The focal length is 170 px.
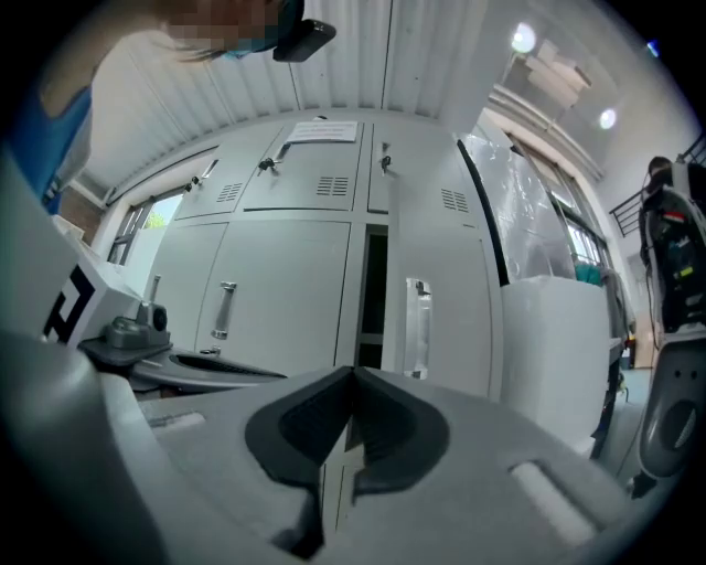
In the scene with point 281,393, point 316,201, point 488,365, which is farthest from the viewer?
point 316,201

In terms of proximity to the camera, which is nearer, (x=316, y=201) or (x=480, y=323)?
(x=480, y=323)

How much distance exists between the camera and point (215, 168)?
405 millimetres

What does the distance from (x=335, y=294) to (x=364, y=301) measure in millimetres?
52

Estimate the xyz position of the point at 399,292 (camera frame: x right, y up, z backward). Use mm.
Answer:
(47, -10, -166)

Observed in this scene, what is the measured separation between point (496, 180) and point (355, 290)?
24.09 inches

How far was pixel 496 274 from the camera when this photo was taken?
0.954 ft

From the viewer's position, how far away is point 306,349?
259 millimetres

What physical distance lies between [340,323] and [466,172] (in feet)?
1.751

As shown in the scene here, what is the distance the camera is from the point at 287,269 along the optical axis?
11.67 inches

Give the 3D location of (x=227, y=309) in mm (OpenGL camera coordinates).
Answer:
(-242, -51, -273)

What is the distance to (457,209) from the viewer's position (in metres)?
0.338

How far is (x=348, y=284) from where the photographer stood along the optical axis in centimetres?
29.0

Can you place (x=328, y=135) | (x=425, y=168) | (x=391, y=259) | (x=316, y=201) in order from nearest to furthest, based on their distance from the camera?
(x=391, y=259) < (x=316, y=201) < (x=425, y=168) < (x=328, y=135)

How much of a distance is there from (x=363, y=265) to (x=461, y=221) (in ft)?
0.832

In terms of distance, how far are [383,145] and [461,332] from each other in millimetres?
518

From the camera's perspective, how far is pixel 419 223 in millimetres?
324

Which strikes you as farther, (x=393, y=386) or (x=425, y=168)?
(x=425, y=168)

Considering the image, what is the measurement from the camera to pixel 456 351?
253 millimetres

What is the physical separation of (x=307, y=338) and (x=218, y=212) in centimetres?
39.5

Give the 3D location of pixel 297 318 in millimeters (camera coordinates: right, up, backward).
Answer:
(-96, -61, -272)

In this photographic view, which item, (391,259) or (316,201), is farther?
(316,201)

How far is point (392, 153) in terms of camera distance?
0.390 m
